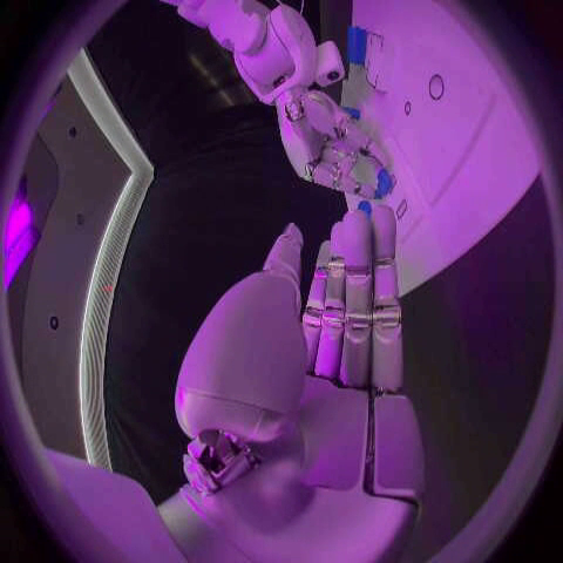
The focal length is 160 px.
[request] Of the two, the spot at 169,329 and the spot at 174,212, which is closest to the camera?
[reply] the spot at 169,329
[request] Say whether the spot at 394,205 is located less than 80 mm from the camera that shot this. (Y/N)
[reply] N
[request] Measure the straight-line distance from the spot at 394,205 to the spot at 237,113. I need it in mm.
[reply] 1459 mm
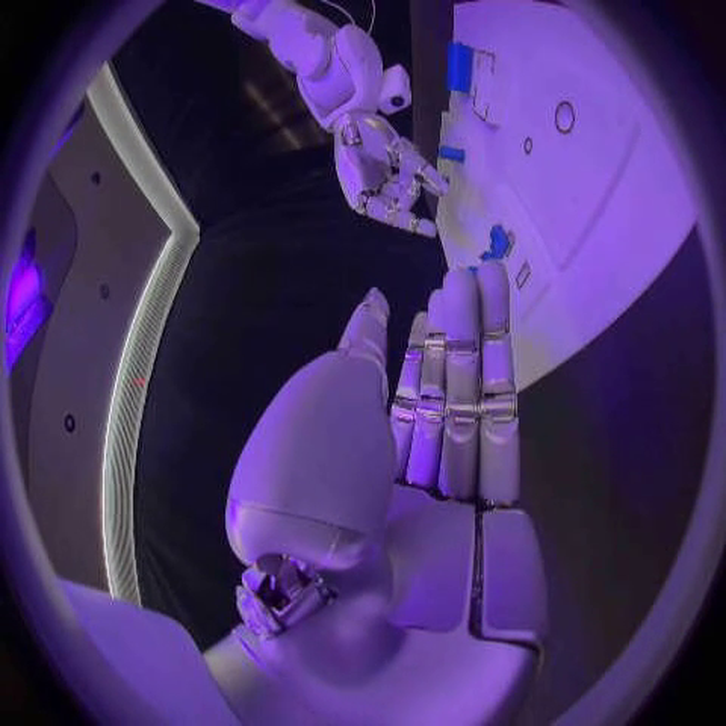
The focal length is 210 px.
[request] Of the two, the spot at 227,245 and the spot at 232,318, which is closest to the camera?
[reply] the spot at 232,318
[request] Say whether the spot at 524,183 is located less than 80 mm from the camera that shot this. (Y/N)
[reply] N
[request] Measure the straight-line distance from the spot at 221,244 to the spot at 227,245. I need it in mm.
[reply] 88 mm
